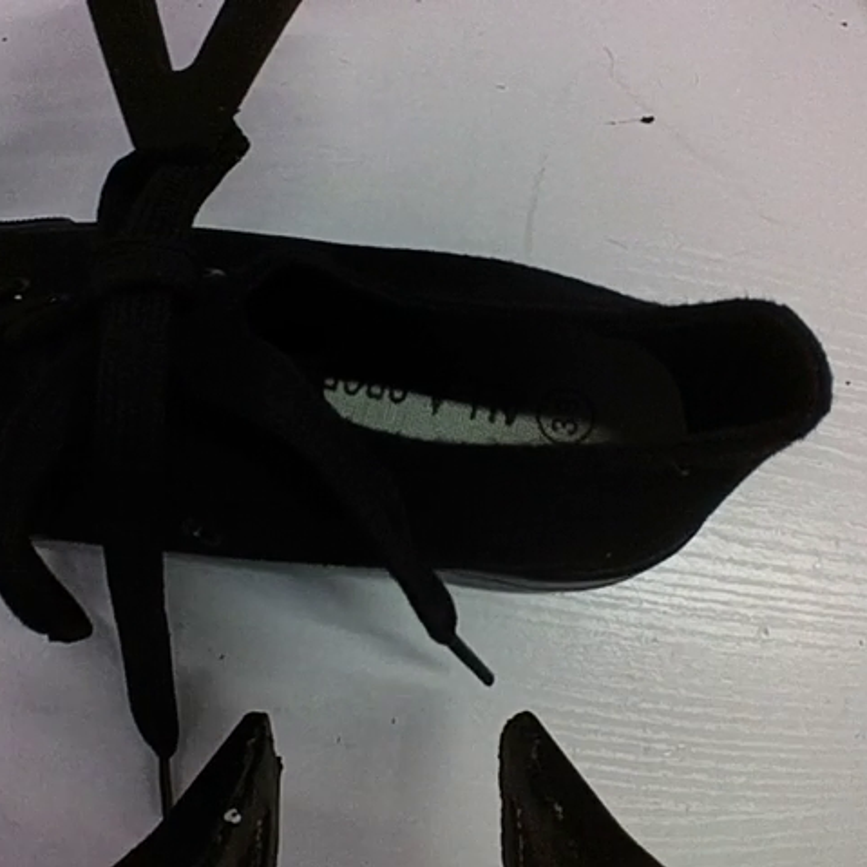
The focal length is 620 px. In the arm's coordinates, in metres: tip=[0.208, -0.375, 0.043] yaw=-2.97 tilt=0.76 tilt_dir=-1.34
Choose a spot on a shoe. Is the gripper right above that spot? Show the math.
Shoe: at (143, 384)
Spot straight below the gripper: (409, 702)
Offset right in the image ≈ -0.038 m
Offset up in the image ≈ 0.054 m
Image right, in the arm's axes = (cos(yaw), sin(yaw)) = (cos(-2.97), sin(-2.97)) = (-0.985, -0.171)
Image up, in the arm's axes = (-sin(yaw), cos(yaw)) = (0.171, -0.985)
Move = offset right × image right + offset up × image up = -0.038 × (-0.985, -0.171) + 0.054 × (0.171, -0.985) = (0.047, -0.047) m
New position = tip + move = (0.208, -0.375) + (0.047, -0.047) = (0.255, -0.422) m
Length of the move = √(0.047² + (-0.047)²) = 0.066 m
Lined up (within 0.02 m)? 0.066 ≥ 0.02, so no
